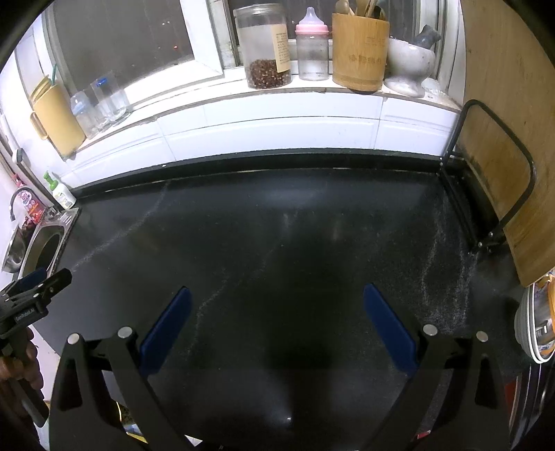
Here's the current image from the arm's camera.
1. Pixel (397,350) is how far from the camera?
68 millimeters
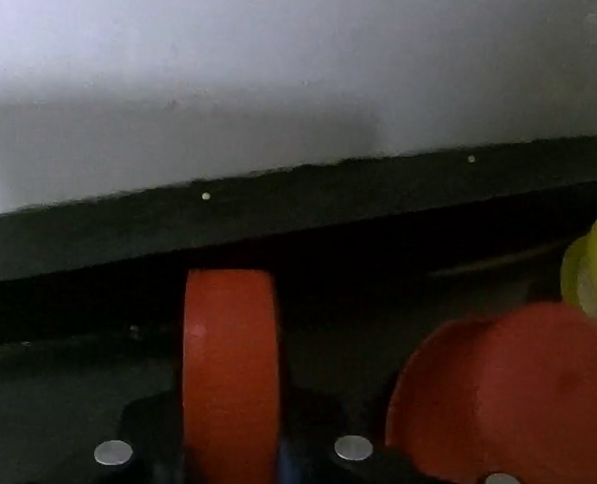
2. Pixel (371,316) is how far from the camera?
146 millimeters
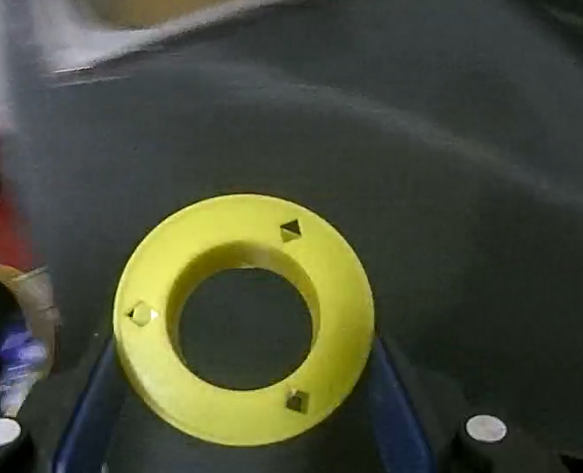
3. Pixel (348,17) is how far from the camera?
439 millimeters
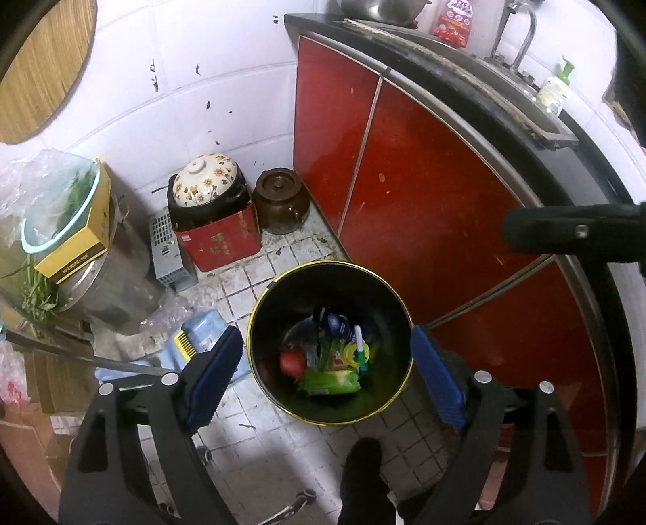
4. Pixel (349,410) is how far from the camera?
344 millimeters
